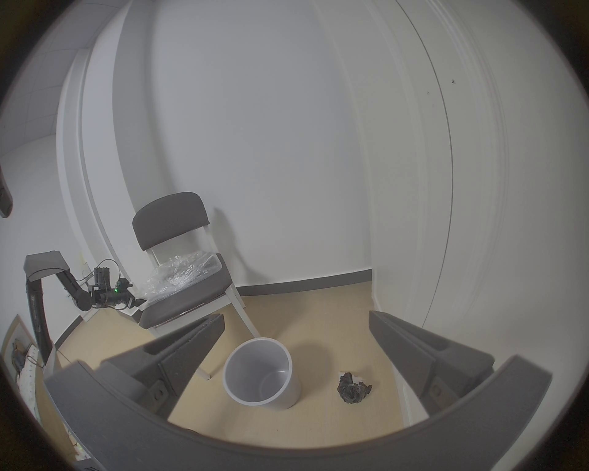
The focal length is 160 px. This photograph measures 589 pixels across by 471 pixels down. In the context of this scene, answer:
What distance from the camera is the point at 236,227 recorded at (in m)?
0.87

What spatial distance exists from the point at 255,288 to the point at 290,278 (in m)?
0.27

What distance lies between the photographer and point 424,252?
227mm

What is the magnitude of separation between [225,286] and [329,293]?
642 mm

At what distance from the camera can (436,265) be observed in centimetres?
19.3

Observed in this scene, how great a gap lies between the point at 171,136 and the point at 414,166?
44.64 inches

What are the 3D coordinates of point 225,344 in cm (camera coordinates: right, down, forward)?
(-37.6, 59.2, 72.7)

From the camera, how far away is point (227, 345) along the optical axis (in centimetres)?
71.7

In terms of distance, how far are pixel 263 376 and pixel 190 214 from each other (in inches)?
31.87

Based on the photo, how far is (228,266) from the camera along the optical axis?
993 mm

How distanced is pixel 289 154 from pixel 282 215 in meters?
0.30

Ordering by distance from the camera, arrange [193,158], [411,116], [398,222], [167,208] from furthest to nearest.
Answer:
[193,158], [167,208], [398,222], [411,116]

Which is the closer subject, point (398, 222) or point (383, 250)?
point (398, 222)

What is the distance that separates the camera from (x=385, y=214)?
1.243 ft

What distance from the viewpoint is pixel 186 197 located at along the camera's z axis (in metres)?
0.68

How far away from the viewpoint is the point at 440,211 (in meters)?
0.17

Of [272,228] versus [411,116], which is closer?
[411,116]

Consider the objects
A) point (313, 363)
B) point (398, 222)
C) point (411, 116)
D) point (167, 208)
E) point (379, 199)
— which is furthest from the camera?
point (167, 208)

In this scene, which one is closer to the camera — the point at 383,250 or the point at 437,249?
the point at 437,249

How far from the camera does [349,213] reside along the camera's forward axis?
76.7 cm

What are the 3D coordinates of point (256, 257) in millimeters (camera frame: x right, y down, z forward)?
(-226, 128, 940)

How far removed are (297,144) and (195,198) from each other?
1.832ft

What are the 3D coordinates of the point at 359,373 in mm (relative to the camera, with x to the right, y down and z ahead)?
(253, 533, 472)
